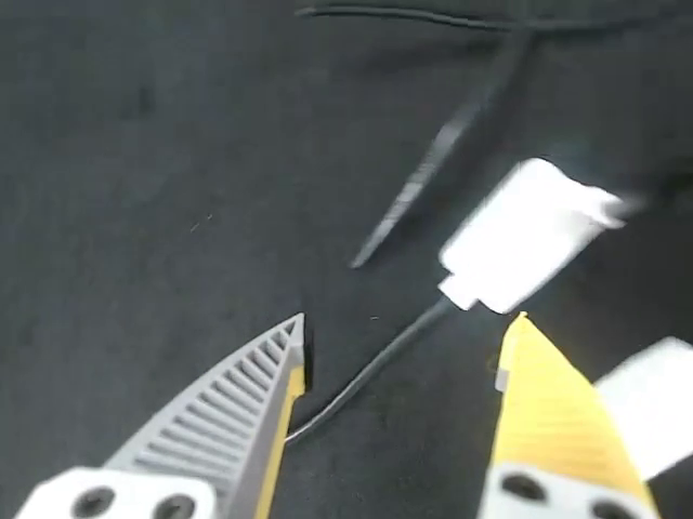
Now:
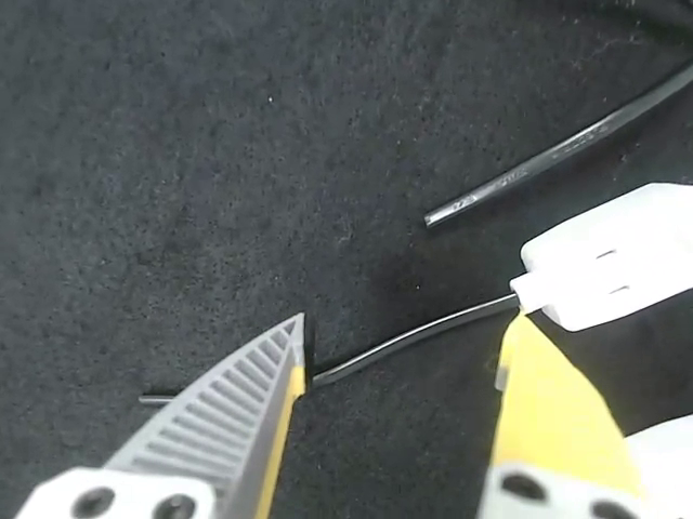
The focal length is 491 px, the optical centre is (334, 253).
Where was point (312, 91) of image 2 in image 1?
[241, 197]
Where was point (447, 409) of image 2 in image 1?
[441, 412]
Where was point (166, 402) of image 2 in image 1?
hidden
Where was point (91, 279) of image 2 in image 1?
[126, 390]
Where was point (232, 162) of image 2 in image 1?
[201, 268]
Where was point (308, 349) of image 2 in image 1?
on the gripper
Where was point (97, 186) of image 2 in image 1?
[111, 318]
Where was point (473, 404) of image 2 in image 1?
[461, 402]
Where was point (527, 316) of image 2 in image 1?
[477, 313]
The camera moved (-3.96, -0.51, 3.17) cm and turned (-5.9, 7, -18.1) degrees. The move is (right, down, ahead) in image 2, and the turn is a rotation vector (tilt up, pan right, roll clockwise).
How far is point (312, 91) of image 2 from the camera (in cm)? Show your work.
Match in image 1: (241, 197)
Lens distortion: small
Without the rotation = (241, 197) rotated by (5.9, -7, 18.1) degrees = (207, 106)
Disparity in x = 207 - 312 = -105 px
Pixels from centre = 207 - 334 = -127 px
Depth = (focal length · move right - pixels from centre · move ahead) / disparity = (491 · (-3.96) - (-127) · 3.17) / (-105) = (-1944.36 - (-402.59)) / (-105) = -1541.77 / (-105) = 14.7 cm
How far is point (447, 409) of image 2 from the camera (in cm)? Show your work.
Match in image 1: (441, 412)
Lens distortion: small
Without the rotation = (441, 412) rotated by (5.9, -7, 18.1) degrees = (334, 372)
Disparity in x = 334 - 447 = -113 px
Pixels from centre = 334 - 334 = 0 px
Depth = (focal length · move right - pixels from centre · move ahead) / disparity = (491 · (-3.96) - 0 · 3.17) / (-113) = (-1944.36 - 0) / (-113) = -1944.36 / (-113) = 17.2 cm
